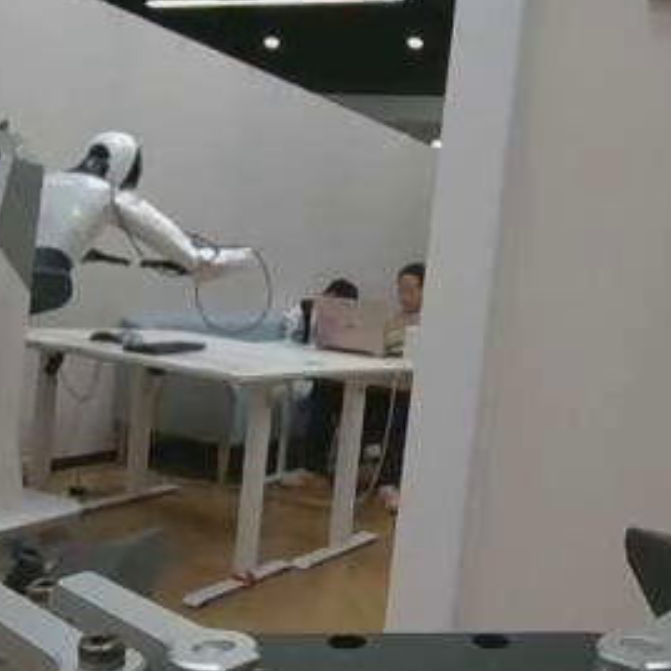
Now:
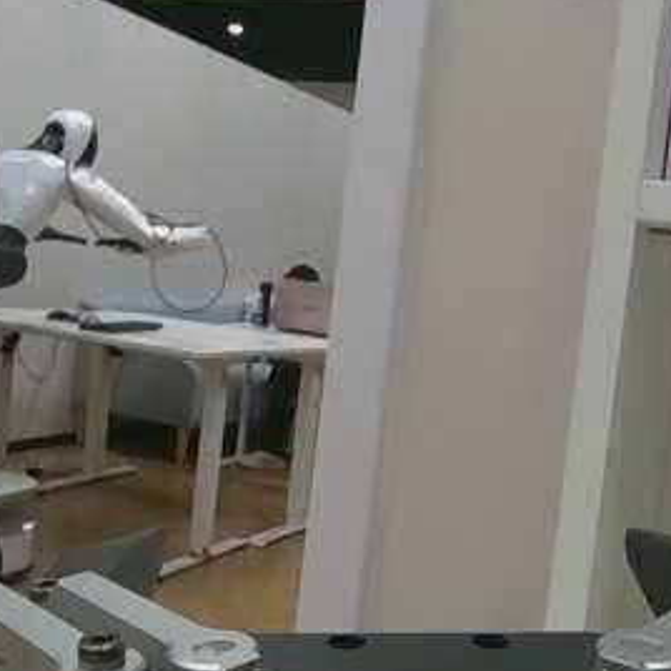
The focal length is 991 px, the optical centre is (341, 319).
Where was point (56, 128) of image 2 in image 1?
[100, 151]
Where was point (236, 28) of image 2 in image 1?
[273, 42]
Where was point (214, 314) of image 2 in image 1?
[256, 333]
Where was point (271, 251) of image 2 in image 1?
[312, 268]
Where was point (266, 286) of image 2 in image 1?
[307, 303]
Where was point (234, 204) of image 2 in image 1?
[273, 220]
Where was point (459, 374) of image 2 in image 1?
[551, 441]
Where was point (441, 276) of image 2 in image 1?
[532, 339]
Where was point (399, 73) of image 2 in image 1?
[487, 127]
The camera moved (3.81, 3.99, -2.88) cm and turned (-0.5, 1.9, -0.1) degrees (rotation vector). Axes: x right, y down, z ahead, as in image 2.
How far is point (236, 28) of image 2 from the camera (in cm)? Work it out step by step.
In image 1: (273, 42)
Lens distortion: small
With the camera's turn undone = (273, 42) rotated by (0.5, -1.9, 0.1) degrees = (240, 32)
Disparity in x = 240 − 236 = 4 px, too small to triangulate
Depth ≈ 653.2 cm
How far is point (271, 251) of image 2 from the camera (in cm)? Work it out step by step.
In image 1: (312, 268)
Lens distortion: small
With the camera's turn undone = (312, 268) rotated by (0.5, -1.9, 0.1) degrees = (279, 259)
Disparity in x = 279 − 271 = 8 px, too small to triangulate
Depth ≈ 538.3 cm
